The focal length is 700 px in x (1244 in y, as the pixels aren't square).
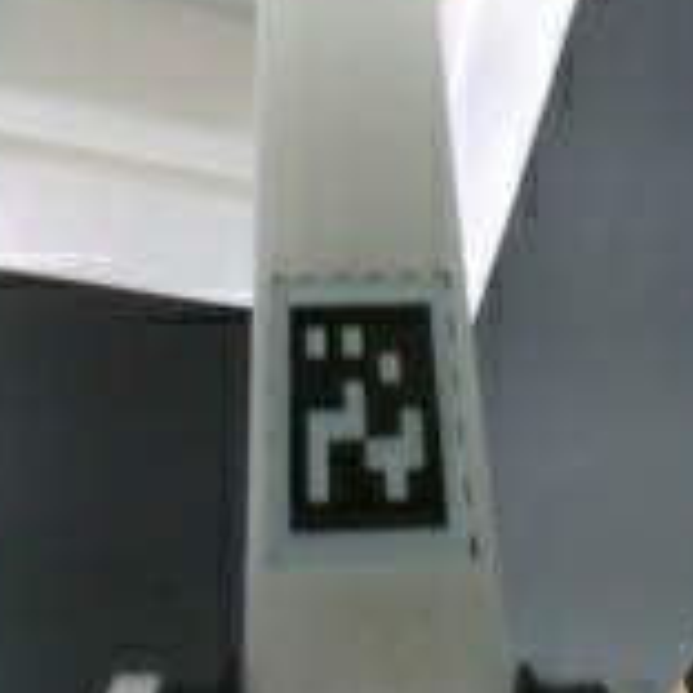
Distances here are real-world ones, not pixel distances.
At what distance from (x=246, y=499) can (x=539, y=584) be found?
128 millimetres

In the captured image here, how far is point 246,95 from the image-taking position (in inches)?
6.01

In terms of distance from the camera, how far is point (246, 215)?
153 millimetres

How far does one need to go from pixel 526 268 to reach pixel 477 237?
2.13 inches

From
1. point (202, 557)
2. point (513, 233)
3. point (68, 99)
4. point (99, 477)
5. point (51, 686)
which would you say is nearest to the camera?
point (68, 99)

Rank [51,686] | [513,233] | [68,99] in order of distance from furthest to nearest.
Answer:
[51,686]
[513,233]
[68,99]

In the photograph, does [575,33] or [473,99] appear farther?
[575,33]

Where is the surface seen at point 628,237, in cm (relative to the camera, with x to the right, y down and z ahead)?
(8.4, -1.8, 21.2)

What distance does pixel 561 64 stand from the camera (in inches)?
7.18

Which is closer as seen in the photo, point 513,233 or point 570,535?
point 513,233

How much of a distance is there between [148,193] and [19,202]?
0.027 meters

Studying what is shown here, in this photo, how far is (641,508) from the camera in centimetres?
27.7

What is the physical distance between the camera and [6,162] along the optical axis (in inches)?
5.67

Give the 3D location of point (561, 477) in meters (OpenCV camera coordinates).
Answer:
(0.081, 0.028, 0.265)

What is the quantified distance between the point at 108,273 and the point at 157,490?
0.102 meters

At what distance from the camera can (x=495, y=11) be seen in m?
0.140

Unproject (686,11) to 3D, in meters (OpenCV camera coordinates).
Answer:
(0.085, -0.047, 0.178)

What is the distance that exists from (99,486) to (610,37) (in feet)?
0.596

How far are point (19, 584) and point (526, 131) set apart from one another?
0.216 metres

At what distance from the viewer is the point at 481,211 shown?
161 mm

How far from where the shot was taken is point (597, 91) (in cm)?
18.7

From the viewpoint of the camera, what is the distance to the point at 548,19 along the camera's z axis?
0.461 feet
